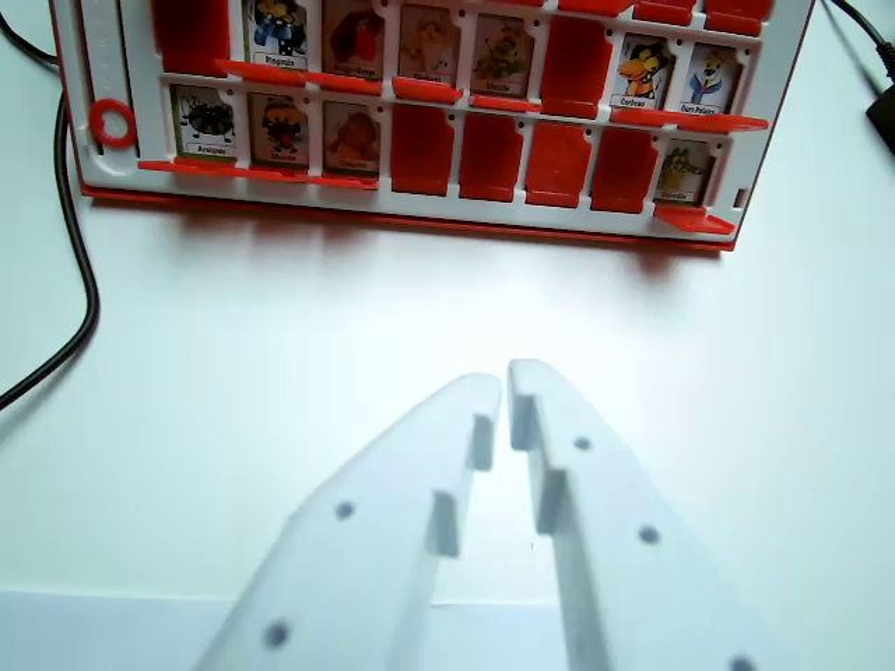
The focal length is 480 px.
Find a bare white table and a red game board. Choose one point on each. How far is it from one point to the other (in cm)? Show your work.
Bare white table: at (281, 350), depth ≈ 20.6 cm
Red game board: at (420, 98), depth ≈ 20.5 cm
Gap across the image ≈ 12.2 cm
Depth gap = 20.6 - 20.5 = 0.1 cm
Total distance = sqrt(gap across the image^2 + depth gap^2) = sqrt(12.2^2 + 0.1^2) = 12.2 cm
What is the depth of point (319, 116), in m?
0.212
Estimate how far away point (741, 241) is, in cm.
25.8
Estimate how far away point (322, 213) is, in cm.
23.5
